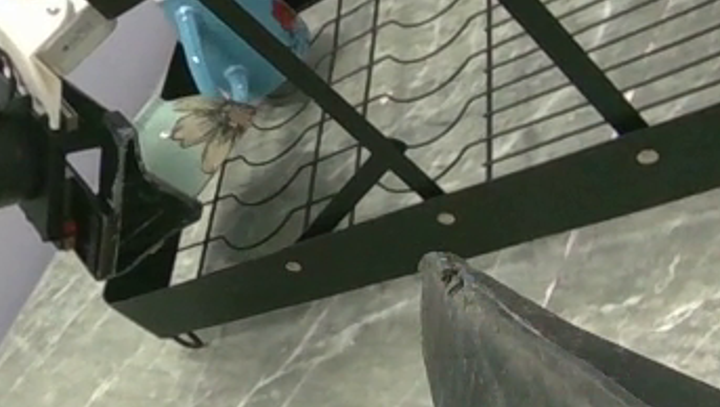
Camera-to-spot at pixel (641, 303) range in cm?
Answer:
approx. 43.6 centimeters
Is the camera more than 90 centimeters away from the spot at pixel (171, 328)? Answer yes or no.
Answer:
no
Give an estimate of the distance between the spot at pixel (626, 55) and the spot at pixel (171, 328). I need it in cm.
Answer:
approx. 30.9 centimeters
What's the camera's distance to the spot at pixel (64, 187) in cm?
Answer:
approx. 47.8 centimeters
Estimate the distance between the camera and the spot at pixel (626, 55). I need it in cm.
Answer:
approx. 52.0 centimeters
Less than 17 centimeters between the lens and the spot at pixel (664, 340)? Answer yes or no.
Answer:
no
